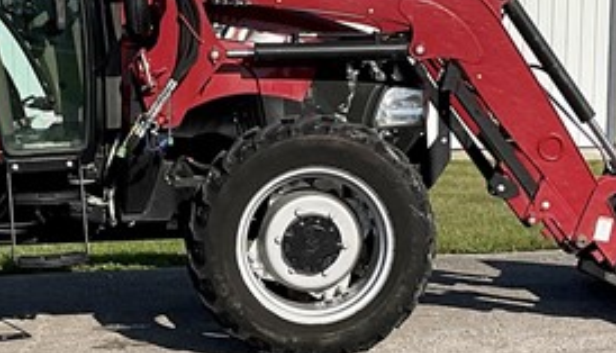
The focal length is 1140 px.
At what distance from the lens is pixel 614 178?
501cm

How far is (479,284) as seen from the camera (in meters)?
6.09

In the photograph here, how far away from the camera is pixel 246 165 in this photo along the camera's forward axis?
14.6 ft

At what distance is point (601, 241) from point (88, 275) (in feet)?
9.11

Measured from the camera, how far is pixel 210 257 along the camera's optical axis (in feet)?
14.6

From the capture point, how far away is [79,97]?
4645 mm

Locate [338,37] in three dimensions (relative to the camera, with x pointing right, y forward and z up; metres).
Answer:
(0.13, 4.96, 0.60)

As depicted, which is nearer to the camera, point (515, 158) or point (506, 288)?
point (515, 158)

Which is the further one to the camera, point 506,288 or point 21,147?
point 506,288

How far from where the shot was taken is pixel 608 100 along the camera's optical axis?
42.8 feet

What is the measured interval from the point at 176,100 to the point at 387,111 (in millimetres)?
962

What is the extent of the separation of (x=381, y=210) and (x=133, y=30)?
1235mm

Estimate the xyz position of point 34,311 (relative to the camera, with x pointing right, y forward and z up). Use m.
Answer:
(-1.31, 5.42, -0.65)

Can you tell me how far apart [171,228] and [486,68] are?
151 centimetres

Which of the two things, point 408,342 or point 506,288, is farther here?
point 506,288

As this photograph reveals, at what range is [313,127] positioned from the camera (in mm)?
4532

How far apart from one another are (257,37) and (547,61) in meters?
1.31

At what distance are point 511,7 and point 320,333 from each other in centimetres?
168

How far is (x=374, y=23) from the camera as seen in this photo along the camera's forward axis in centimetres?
496

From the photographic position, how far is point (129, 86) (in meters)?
4.78

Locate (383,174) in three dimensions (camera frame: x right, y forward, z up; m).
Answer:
(0.29, 4.54, 0.01)
